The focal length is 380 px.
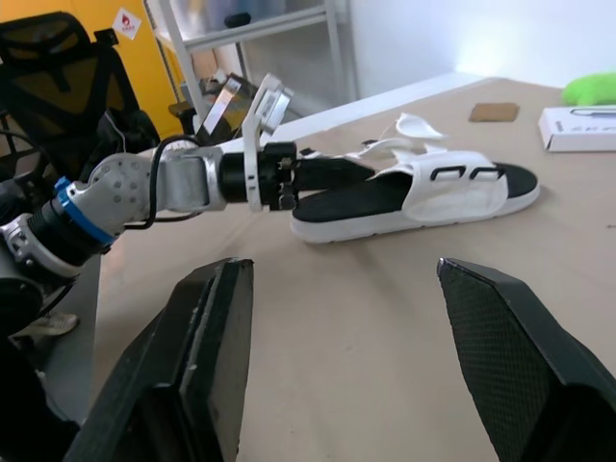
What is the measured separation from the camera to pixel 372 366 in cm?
24.7

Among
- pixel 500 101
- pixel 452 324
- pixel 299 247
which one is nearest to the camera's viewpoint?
pixel 452 324

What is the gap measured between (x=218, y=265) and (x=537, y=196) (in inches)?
15.33

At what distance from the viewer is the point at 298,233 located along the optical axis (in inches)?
14.63

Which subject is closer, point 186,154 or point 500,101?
point 186,154

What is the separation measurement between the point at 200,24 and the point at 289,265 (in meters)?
1.016

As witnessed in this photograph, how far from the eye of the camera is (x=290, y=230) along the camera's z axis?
40.5 centimetres

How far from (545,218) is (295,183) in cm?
23.7

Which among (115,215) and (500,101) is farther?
(500,101)

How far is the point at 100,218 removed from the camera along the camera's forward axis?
304 millimetres

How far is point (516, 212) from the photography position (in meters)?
0.360

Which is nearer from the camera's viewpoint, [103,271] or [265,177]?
[265,177]

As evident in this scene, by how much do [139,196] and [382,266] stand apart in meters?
0.216

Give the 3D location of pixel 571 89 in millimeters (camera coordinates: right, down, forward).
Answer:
(392, -209, 542)

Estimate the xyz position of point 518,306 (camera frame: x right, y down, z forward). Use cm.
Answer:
(3.9, 1.4, 6.9)

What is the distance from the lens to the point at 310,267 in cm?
35.2

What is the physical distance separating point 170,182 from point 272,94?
112 millimetres

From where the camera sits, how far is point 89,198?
297 mm

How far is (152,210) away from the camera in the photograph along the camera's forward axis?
309mm

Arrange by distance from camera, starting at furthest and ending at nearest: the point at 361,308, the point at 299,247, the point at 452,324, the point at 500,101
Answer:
the point at 500,101, the point at 299,247, the point at 361,308, the point at 452,324

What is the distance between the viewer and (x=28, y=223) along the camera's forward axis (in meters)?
0.301

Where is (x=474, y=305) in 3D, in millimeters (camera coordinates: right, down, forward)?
(38, 17, 83)

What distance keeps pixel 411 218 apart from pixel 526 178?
0.417 ft
